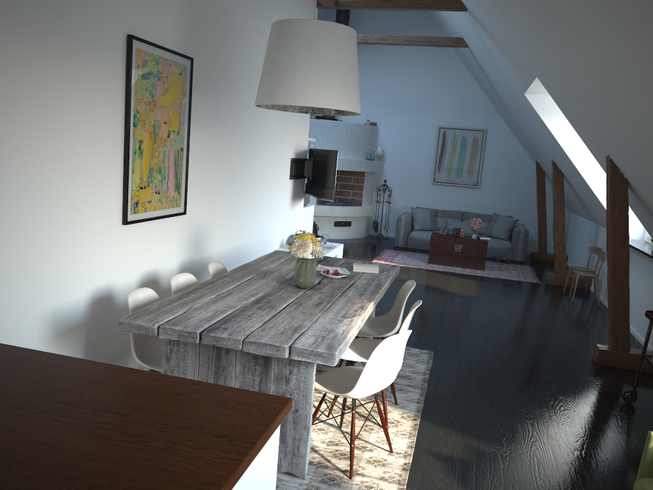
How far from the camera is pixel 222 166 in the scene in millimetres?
5024

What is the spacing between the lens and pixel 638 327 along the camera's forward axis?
6.03 m

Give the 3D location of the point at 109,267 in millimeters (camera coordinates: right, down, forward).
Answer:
(-1375, 139, 3581)

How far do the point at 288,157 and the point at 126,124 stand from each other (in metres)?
3.35

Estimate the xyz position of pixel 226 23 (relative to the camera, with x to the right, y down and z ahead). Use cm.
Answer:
(-84, -187, 478)

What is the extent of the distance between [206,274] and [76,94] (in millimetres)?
2179

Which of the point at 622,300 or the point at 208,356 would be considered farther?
the point at 622,300

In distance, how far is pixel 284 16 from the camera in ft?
20.0

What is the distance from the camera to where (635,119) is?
3.59 meters

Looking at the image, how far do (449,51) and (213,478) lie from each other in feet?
37.2

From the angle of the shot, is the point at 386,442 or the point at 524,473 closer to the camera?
the point at 524,473

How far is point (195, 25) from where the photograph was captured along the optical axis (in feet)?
14.0

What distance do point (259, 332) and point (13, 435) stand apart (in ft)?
4.77

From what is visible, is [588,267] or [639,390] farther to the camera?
[588,267]

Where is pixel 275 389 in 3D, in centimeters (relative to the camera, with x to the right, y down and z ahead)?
(-26, 74, 292)

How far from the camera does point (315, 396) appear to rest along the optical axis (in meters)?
3.96

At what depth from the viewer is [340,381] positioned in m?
3.26

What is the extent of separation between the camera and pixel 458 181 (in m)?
11.7

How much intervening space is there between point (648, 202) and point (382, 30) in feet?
26.9

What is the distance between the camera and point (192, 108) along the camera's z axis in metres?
4.39

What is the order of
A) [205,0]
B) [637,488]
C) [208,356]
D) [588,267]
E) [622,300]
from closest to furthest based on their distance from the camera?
[637,488]
[208,356]
[205,0]
[622,300]
[588,267]

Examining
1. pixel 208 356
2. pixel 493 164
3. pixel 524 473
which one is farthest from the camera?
pixel 493 164

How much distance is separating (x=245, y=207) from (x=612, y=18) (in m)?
3.66
